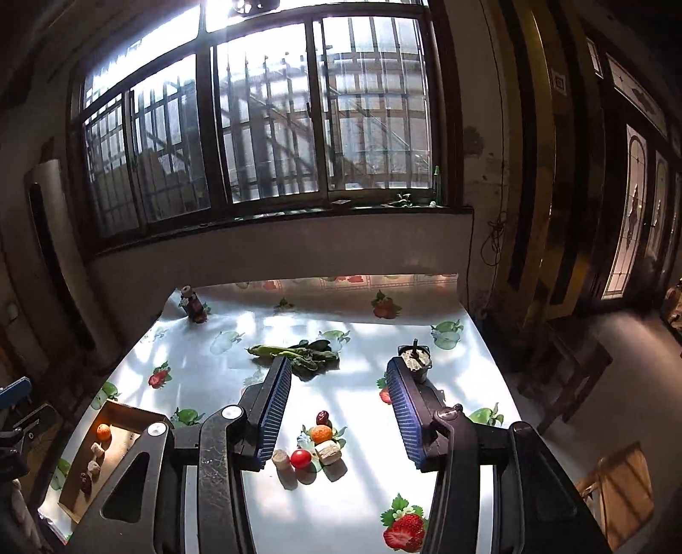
Tell me: the fruit-print tablecloth @ (205,362) or point (505,392), which is nearer the camera? Reply in plain English.
In the comparison between the fruit-print tablecloth @ (205,362) and point (505,392), the closer to the camera is point (505,392).
Where along the depth axis is point (468,148), counting from the camera? [metres] Reply in plain English.
From where the picture was taken, point (468,148) is about 1.047 meters away.
In this picture, how far from the camera is point (228,324)? [metres] Reply in plain English.
In this image, the depth of point (228,324) is roughly 0.671 meters.
how far away is point (227,161) from point (212,171)
[metres] Reply in plain English.
Straight-line distance, point (212,171) to point (227,161): 0.112 meters.
Judge whether point (227,161) lies more than 3.1 meters away from the camera.
No
